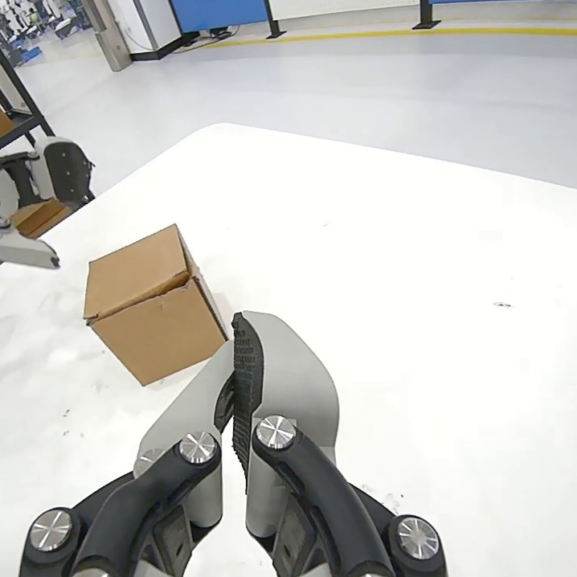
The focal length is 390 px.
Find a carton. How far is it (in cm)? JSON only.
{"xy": [150, 301], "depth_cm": 27.6}
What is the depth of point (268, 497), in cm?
8.6
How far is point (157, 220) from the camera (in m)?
0.50
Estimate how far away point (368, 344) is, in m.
0.29
